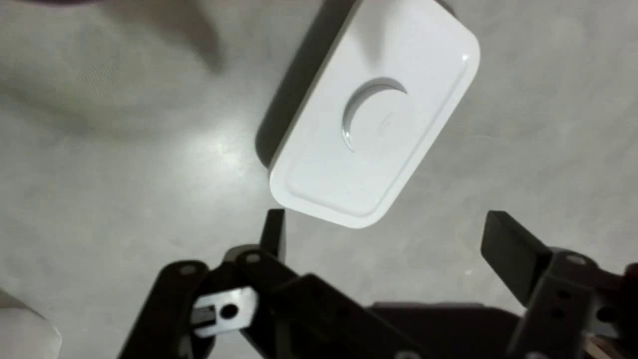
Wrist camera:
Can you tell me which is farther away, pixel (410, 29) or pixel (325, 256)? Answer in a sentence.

Ranking pixel (410, 29) and pixel (325, 256) by depth, the farther comes out as pixel (325, 256).

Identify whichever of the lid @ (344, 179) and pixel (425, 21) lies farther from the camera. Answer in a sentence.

Of the lid @ (344, 179) and pixel (425, 21), the one with the larger depth is the lid @ (344, 179).

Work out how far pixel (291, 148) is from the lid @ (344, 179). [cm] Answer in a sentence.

Between pixel (291, 148) and the lid @ (344, 179), the distance is 5.6 cm.

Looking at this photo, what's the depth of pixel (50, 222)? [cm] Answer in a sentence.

Measured from the camera, pixel (50, 222) is 24.9 cm away.

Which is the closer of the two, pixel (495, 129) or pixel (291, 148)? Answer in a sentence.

Pixel (495, 129) and pixel (291, 148) differ in depth, and the closer of them is pixel (291, 148).

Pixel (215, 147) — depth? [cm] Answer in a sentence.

In camera coordinates, pixel (215, 147) has a depth of 26.3 cm.

